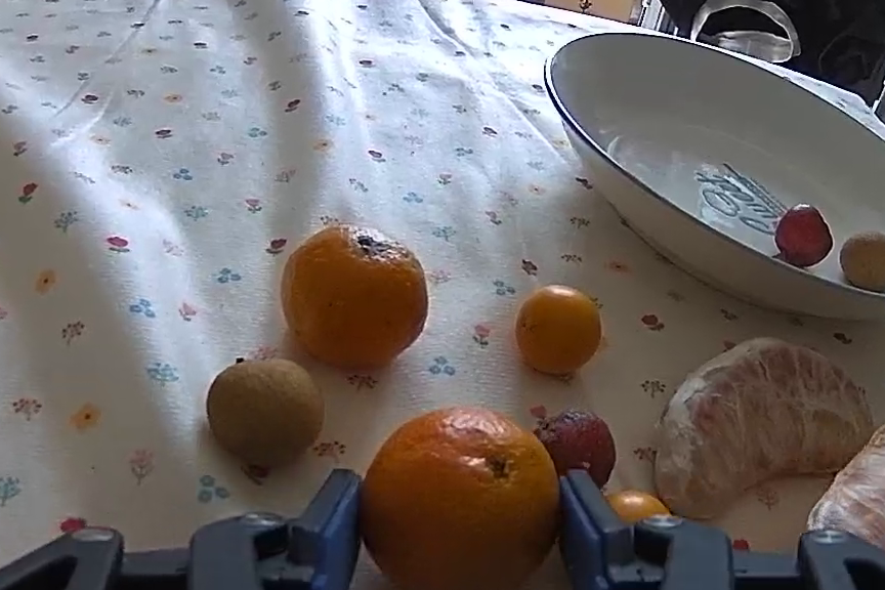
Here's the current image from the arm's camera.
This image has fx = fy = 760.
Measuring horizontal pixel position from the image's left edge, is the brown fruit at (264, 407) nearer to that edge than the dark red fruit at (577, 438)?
Yes.
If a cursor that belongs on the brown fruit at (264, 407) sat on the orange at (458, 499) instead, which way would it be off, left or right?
Right.
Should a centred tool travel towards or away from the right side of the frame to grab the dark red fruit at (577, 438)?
Towards.
